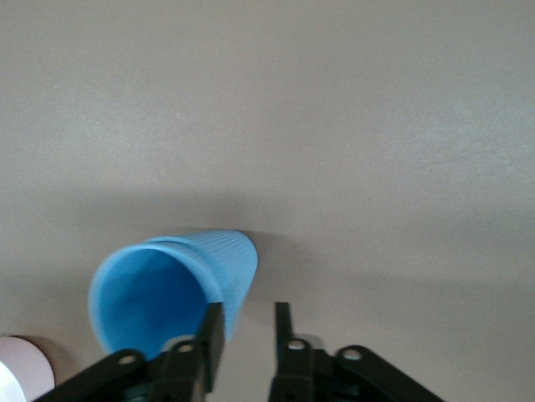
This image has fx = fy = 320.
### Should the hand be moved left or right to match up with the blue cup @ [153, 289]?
Left.

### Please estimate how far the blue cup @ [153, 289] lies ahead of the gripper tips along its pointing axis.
Approximately 50mm.

